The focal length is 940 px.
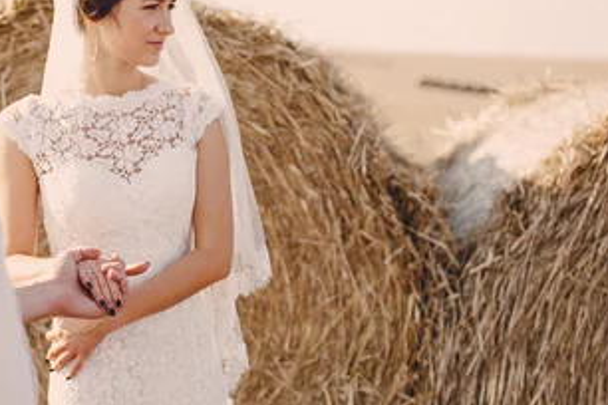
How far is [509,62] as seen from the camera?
5086cm

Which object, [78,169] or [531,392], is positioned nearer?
[78,169]

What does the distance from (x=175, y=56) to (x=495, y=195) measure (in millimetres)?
1043

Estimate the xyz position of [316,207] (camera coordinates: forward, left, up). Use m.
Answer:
(2.83, -0.04, -0.02)

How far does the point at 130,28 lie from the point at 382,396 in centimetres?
137

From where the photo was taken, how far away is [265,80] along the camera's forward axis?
2793mm

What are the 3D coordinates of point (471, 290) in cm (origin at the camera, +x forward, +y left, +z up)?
(271, -48, -25)

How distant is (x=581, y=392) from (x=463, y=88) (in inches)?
70.2

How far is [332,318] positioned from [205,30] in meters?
0.93

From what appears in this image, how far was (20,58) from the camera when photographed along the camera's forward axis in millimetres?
2817

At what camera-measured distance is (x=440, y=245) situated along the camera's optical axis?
2741 millimetres

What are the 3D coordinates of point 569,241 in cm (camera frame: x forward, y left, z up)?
(265, -73, -11)

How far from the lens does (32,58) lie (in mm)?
2821

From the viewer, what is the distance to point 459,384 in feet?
8.84

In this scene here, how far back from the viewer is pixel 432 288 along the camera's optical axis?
9.09ft

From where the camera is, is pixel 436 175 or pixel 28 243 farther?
pixel 436 175

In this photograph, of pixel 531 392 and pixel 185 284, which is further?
pixel 531 392

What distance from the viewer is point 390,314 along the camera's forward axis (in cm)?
280

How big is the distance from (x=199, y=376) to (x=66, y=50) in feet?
2.68

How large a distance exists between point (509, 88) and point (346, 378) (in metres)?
1.34

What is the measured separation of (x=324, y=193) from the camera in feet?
9.26
